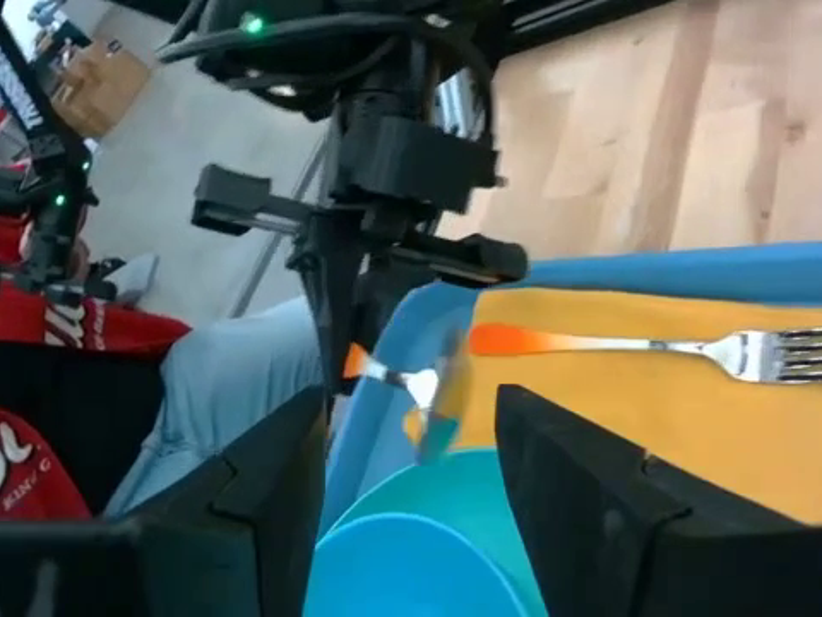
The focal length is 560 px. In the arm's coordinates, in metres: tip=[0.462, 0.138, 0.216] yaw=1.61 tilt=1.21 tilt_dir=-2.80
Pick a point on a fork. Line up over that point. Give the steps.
Fork: pixel (788, 357)
Where the gripper would land: (682, 615)
Offset right in the image ≈ 0.082 m
Offset up in the image ≈ 0.091 m
Image right, in the arm's axes = (cos(yaw), sin(yaw)) = (cos(1.61), sin(1.61)) = (-0.039, 0.999)
Image up, in the arm's axes = (-sin(yaw), cos(yaw)) = (-0.999, -0.039)
Move = offset right * image right + offset up * image up = 0.082 * (-0.039, 0.999) + 0.091 * (-0.999, -0.039) = (-0.094, 0.078) m
New position = tip + move = (0.462, 0.138) + (-0.094, 0.078) = (0.368, 0.216) m
Distance to move = sqrt((-0.094)^2 + 0.078^2) = 0.122 m
Lined up before the move (within 0.02 m)? 0.122 >= 0.02, so no
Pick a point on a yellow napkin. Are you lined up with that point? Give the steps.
Yellow napkin: pixel (792, 444)
Where the gripper would land: (682, 615)
Offset right in the image ≈ 0.065 m
Offset up in the image ≈ 0.056 m
Image right, in the arm's axes = (cos(yaw), sin(yaw)) = (cos(1.61), sin(1.61)) = (-0.039, 0.999)
Image up, in the arm's axes = (-sin(yaw), cos(yaw)) = (-0.999, -0.039)
Move = offset right * image right + offset up * image up = 0.065 * (-0.039, 0.999) + 0.056 * (-0.999, -0.039) = (-0.058, 0.063) m
New position = tip + move = (0.462, 0.138) + (-0.058, 0.063) = (0.404, 0.201) m
Distance to move = sqrt((-0.058)^2 + 0.063^2) = 0.086 m
Lined up (within 0.02 m)? 0.086 >= 0.02, so no
